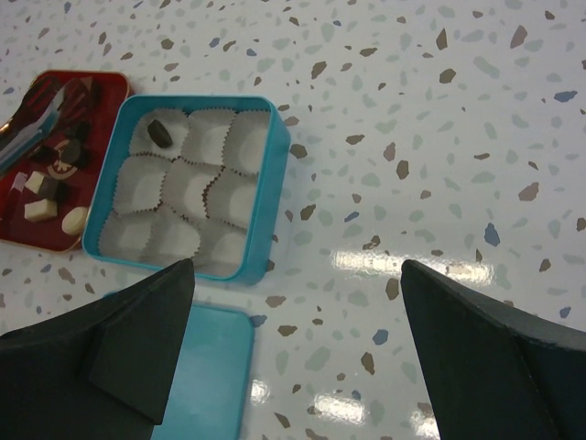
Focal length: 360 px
Is the chocolate at pixel x=159, y=135 situated within 60 centimetres of the tips of the gripper's fingers, straight-line? Yes
The tray at pixel x=46, y=236 won't move. To reach it, does the chocolate at pixel x=159, y=135 go up or down in the image? Down
Right or left — which way should the gripper go to back away from the tray at pixel x=46, y=236? Right
